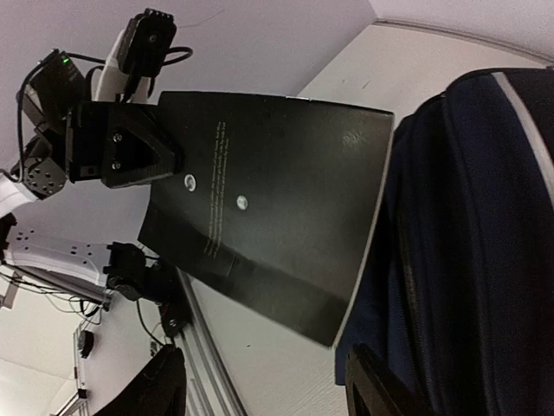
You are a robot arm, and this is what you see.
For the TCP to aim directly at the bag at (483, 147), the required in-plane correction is 4.4in to the right and 2.3in up.
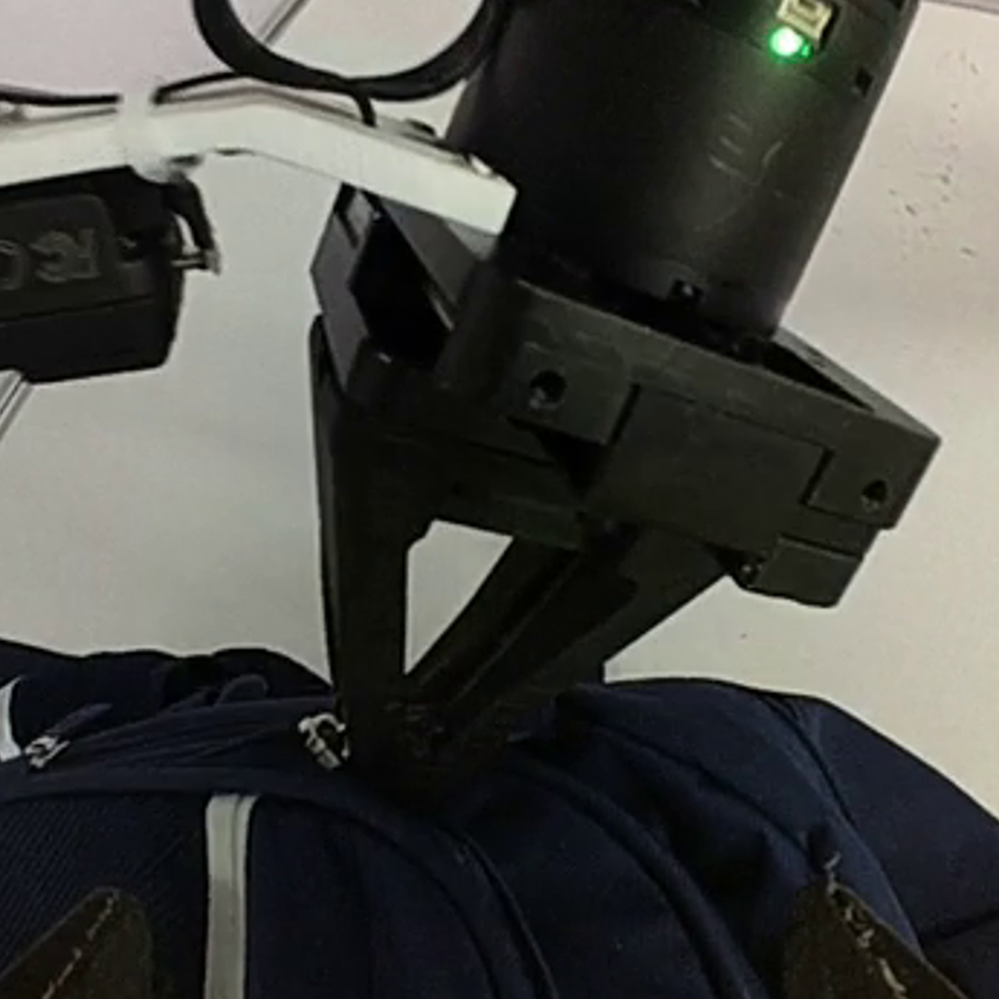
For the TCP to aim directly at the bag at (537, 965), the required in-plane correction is 0.3in to the right and 2.3in down.
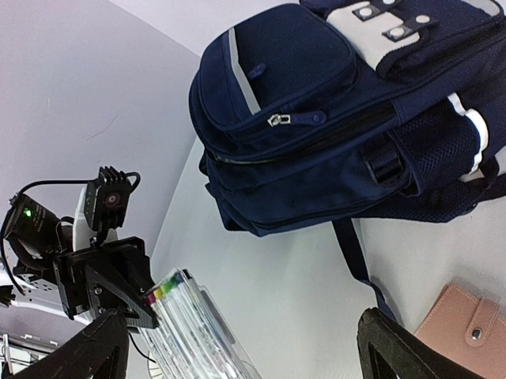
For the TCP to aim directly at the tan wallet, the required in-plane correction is 7.6in to the right and 3.8in down.
